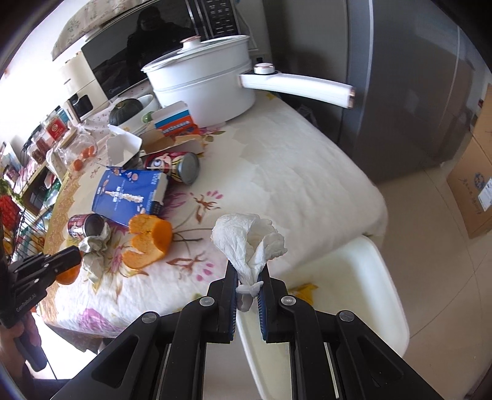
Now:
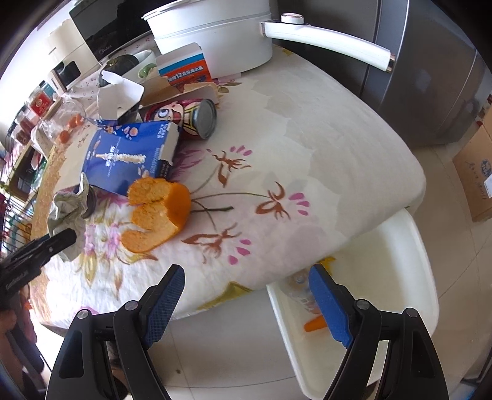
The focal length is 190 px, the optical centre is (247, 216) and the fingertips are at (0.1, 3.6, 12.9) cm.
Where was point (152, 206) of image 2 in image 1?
[147, 235]
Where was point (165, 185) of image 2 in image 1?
[156, 220]
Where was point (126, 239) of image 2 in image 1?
[126, 258]
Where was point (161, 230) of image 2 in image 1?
[152, 253]
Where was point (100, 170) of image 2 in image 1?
[108, 204]
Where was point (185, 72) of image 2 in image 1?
[175, 126]
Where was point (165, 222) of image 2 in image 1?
[154, 248]
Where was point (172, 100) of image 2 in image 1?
[164, 151]
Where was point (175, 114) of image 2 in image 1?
[166, 164]
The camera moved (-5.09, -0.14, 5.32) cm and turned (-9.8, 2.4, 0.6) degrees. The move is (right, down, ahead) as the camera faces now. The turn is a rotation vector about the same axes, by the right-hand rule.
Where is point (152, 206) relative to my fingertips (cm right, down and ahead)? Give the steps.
Match in image 1: (147, 235)
Lens distortion: too large to triangulate
Depth by eye ≈ 17.3 cm
Right of the camera ≈ -9.5 cm
Down from the camera ≈ -1.0 cm
From the fingertips = (right, down, depth) − fingertips = (-9.5, -1.0, 17.3) − (0.1, 3.6, 12.9) = (-9.6, -4.6, 4.4) cm
Between the fingers? no
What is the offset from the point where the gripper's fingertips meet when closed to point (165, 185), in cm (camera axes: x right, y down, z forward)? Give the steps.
Match in image 1: (156, 220)
Lens distortion: too large to triangulate
Depth by eye ≈ 16.5 cm
Right of the camera ≈ -7.7 cm
Down from the camera ≈ -3.0 cm
From the fingertips = (right, down, depth) − fingertips = (-7.7, -3.0, 16.5) − (0.1, 3.6, 12.9) = (-7.8, -6.6, 3.6) cm
Between the fingers? no
